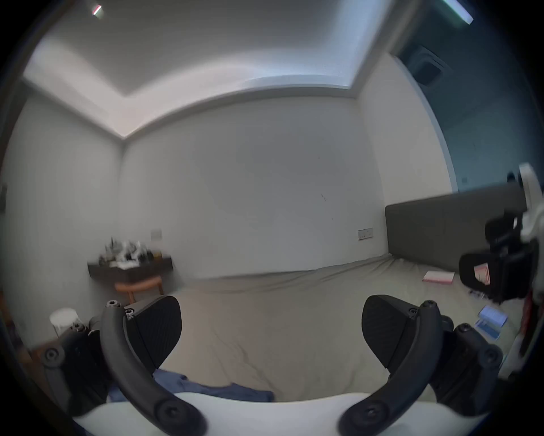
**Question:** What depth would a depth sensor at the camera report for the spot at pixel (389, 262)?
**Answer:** 3.7 feet.

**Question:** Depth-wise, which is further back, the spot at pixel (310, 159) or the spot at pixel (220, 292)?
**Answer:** The spot at pixel (310, 159).

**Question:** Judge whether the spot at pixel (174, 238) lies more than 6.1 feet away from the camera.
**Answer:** No.

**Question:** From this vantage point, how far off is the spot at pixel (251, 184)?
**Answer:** 4.8 feet.

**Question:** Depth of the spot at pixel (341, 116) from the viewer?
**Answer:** 4.8 feet.

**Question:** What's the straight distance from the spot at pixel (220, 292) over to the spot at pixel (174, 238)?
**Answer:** 2.7 feet.

